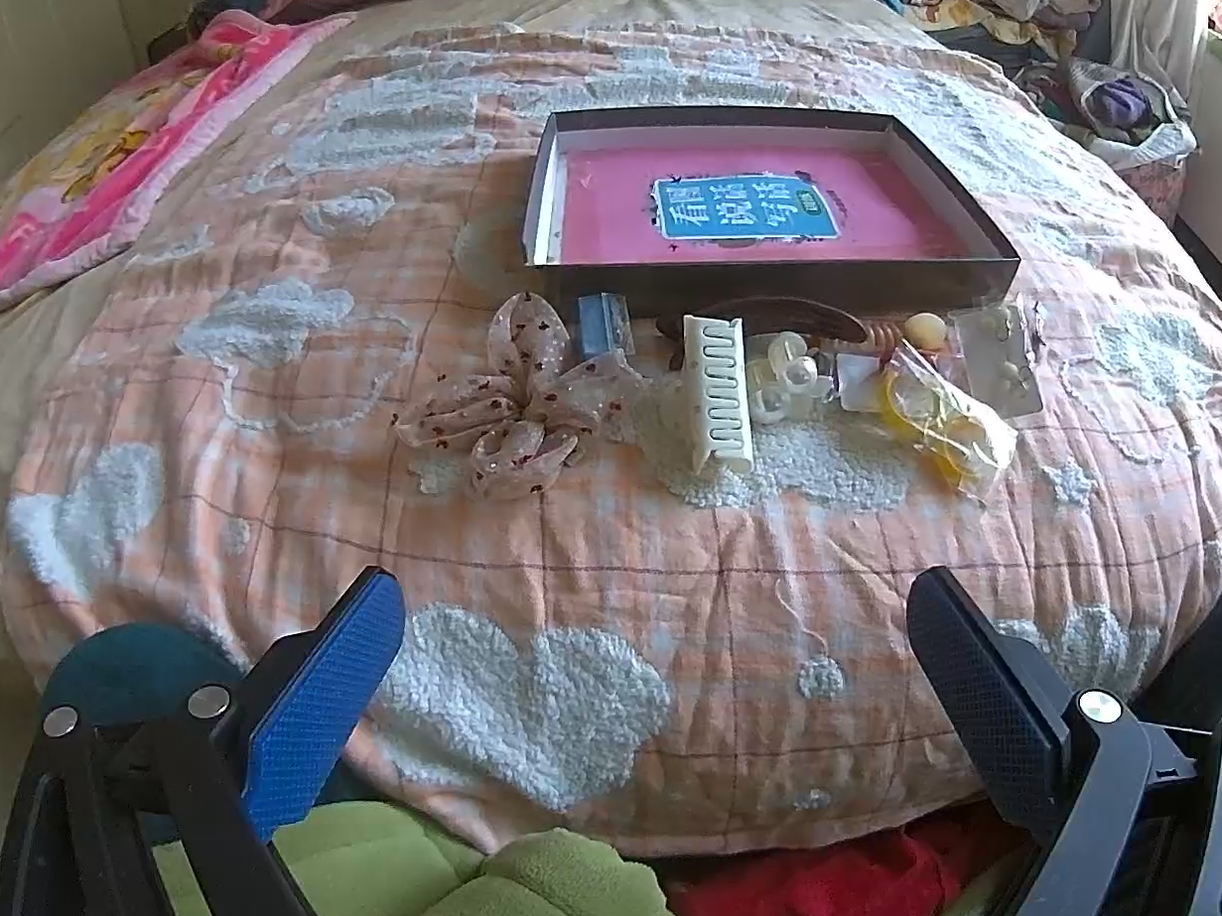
The real-world length of the white comb clip comes to approximately 68 millimeters.
The white comb clip has a width of 28 millimeters.
Between the sheer dotted bow and the shallow dark box, the lens is nearest to the sheer dotted bow.
The photo places the white comb clip at a depth of 274 millimeters.
